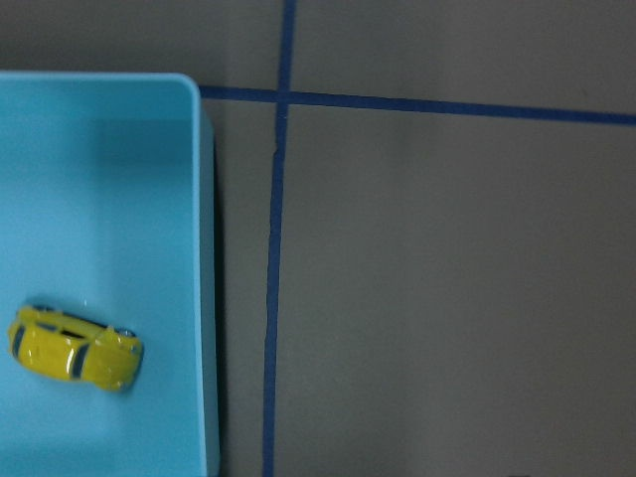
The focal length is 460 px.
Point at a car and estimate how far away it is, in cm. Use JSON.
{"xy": [61, 345], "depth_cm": 35.4}
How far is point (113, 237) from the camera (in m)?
0.390
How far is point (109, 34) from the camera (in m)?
0.378
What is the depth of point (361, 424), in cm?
41.5
